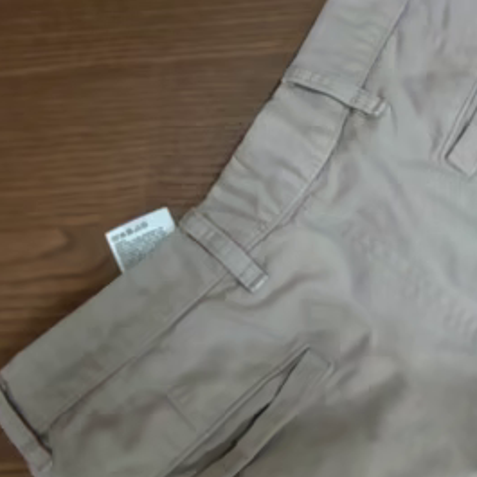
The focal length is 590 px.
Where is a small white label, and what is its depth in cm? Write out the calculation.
Pixel: (135, 238)
Endpoints: (114, 252), (174, 223)
Size in pixels = √((174 - 114)² + (252 - 223)²) = 67 px
Actual size ≈ 3.6 cm
Depth = focal length × actual size / size in pixels = 590 × 3.6 / 67 = 31.7 cm
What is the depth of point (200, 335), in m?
0.317
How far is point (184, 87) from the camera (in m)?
0.325
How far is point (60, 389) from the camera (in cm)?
31.4
